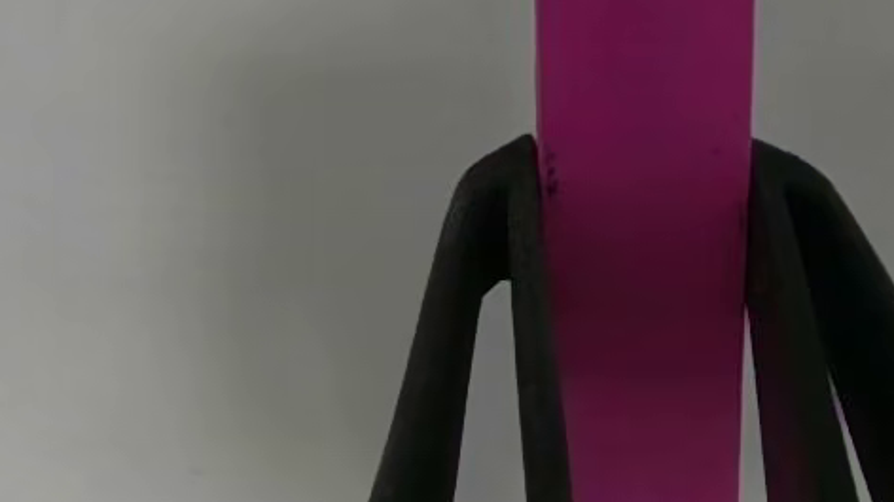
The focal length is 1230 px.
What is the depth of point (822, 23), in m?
0.155
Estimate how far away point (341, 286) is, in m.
0.160
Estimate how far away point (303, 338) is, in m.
0.161
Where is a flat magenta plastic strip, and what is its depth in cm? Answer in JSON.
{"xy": [646, 131], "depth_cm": 11.9}
